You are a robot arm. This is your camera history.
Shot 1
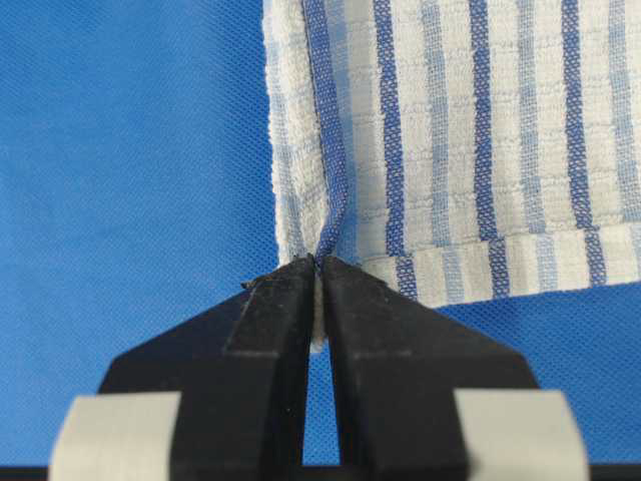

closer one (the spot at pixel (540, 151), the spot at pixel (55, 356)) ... spot at pixel (540, 151)
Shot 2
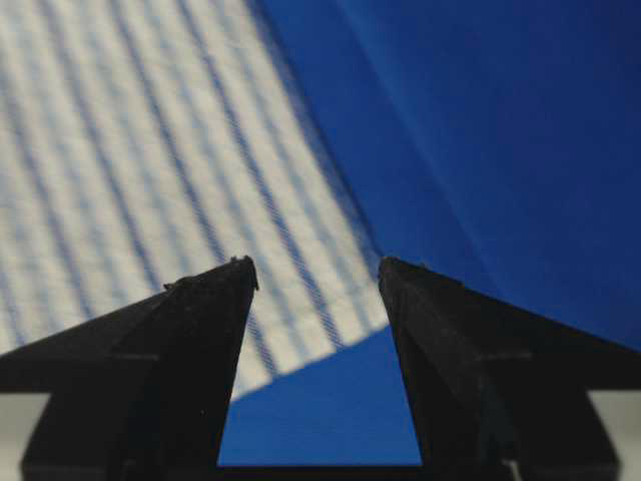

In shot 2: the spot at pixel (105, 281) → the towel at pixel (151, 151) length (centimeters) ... 6
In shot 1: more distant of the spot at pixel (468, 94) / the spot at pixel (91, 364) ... spot at pixel (91, 364)
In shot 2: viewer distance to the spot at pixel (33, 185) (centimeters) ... 27
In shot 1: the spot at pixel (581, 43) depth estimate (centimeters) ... 18
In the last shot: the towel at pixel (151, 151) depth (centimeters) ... 27
